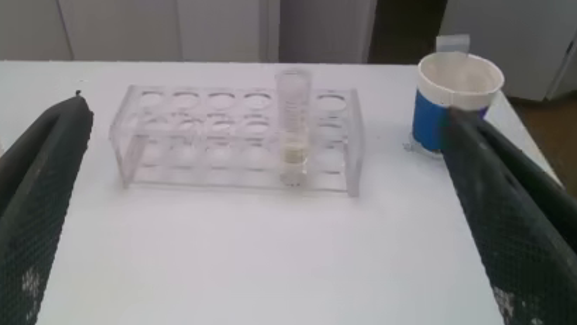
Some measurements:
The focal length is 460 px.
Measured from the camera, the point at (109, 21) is 142.2 centimetres away.
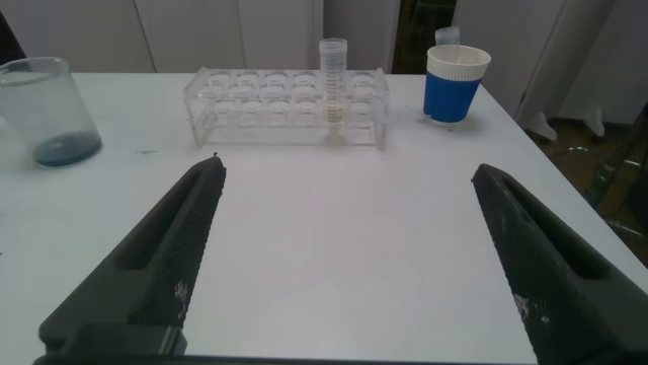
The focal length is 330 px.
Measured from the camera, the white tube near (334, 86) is 37.7 centimetres away.
